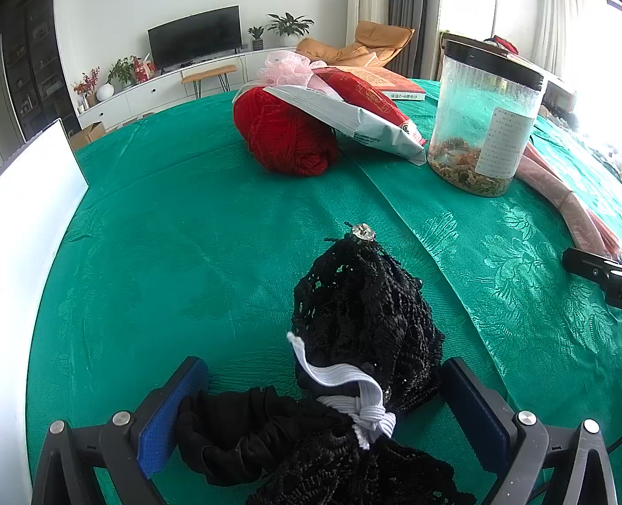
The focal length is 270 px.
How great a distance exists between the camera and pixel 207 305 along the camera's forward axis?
138mm

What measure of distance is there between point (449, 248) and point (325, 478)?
149 millimetres

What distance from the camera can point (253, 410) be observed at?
0.084m

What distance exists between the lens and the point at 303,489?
51 mm

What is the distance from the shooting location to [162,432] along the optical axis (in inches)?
2.50

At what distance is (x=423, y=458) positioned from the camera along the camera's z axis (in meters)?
0.058

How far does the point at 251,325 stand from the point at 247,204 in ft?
0.312

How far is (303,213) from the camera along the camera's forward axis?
18.1cm

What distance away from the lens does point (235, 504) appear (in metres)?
0.072

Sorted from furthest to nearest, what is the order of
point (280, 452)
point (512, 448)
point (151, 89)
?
point (151, 89) → point (280, 452) → point (512, 448)

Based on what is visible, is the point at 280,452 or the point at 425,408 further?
the point at 425,408

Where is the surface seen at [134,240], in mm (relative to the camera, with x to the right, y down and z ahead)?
(-137, -13, 181)

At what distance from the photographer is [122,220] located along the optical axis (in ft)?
0.650

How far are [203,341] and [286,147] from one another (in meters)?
0.141

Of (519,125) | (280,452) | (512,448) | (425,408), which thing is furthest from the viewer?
(519,125)

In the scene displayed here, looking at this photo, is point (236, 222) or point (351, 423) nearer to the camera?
point (351, 423)

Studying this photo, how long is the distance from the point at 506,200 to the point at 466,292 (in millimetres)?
125

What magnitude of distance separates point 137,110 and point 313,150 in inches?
112.80

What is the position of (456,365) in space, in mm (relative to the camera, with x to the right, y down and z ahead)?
(57, 43, 89)

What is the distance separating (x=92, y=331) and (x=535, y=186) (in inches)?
15.83

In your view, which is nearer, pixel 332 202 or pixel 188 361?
pixel 188 361

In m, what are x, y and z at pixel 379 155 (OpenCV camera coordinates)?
(0.060, -0.089, 0.230)

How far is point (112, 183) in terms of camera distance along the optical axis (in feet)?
0.807
